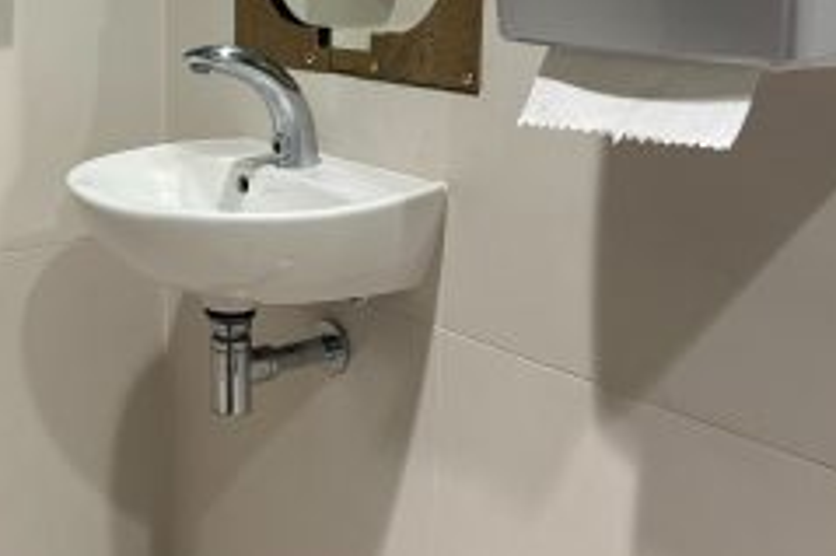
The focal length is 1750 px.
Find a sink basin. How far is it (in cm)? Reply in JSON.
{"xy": [260, 222], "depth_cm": 162.7}
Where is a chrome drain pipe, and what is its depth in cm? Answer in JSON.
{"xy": [264, 358], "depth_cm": 187.3}
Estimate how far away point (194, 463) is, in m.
2.206
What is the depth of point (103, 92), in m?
2.116
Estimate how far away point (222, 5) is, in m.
2.048
